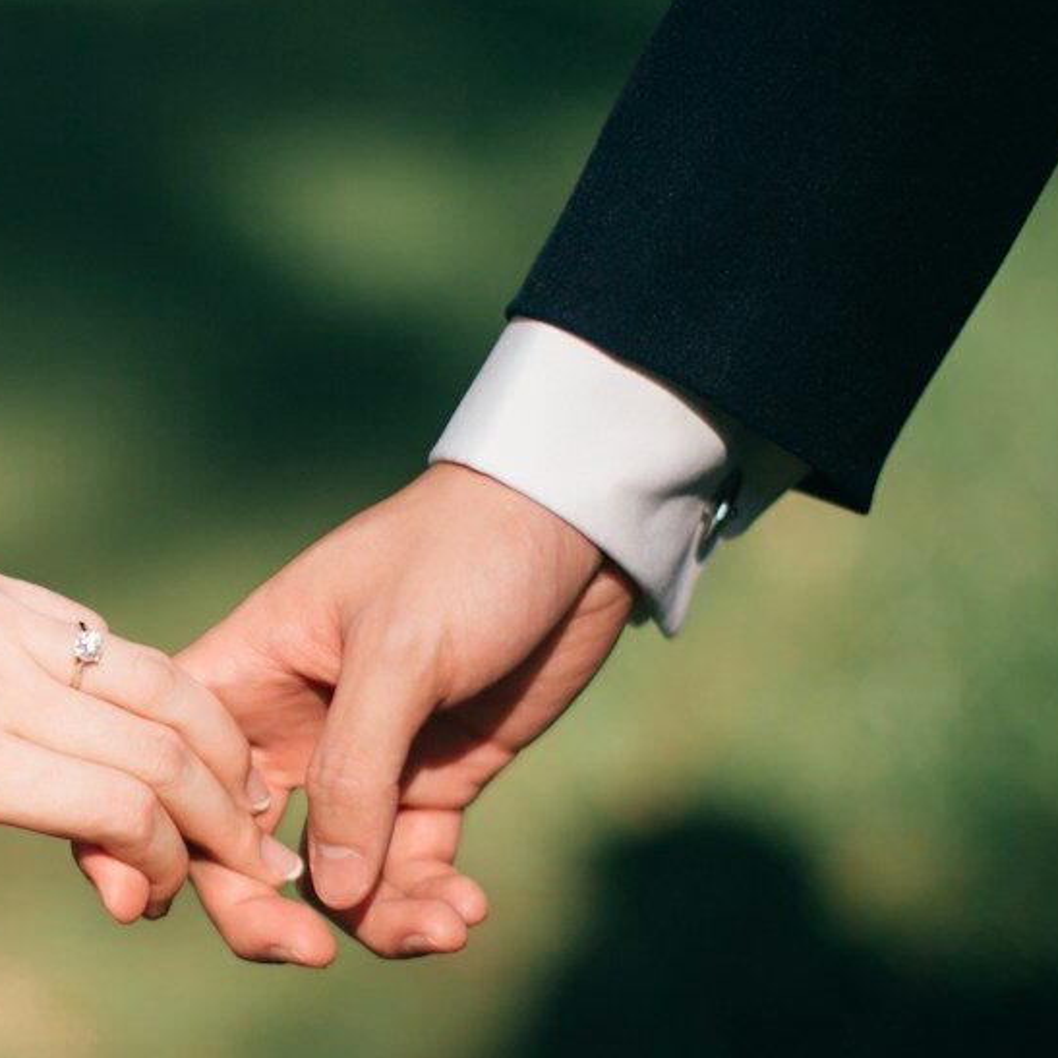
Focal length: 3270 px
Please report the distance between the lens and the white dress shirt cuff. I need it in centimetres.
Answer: 82.3 cm
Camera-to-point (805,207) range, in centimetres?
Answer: 79.9 cm
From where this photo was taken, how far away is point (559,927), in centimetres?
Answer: 109.4 cm
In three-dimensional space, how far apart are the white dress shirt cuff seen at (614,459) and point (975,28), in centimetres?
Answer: 13.6 cm
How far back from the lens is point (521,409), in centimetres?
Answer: 82.3 cm
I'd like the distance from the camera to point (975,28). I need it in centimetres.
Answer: 79.4 cm
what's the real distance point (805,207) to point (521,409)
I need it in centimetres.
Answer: 8.5 cm
